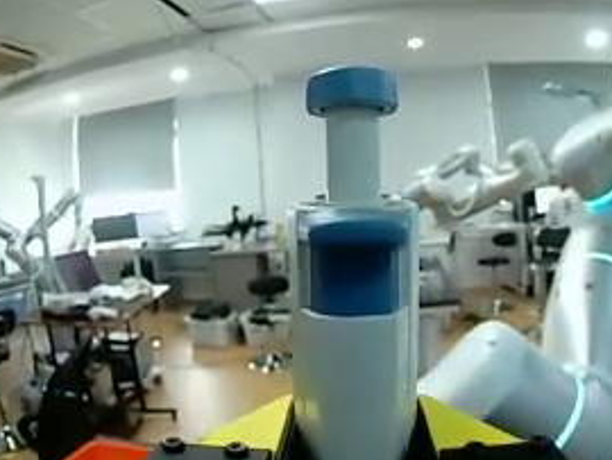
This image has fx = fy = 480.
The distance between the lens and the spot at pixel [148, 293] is 7.7 ft.
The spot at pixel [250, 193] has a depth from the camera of 17.3 ft.
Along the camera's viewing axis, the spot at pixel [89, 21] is 10.3 ft out.
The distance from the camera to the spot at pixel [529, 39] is 13.0 ft.
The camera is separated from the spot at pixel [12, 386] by 9.4 ft.
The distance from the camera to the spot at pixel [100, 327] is 5.9 ft.
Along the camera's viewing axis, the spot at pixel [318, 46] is 13.5 ft out.
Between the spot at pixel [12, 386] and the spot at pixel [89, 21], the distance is 8.9 ft.
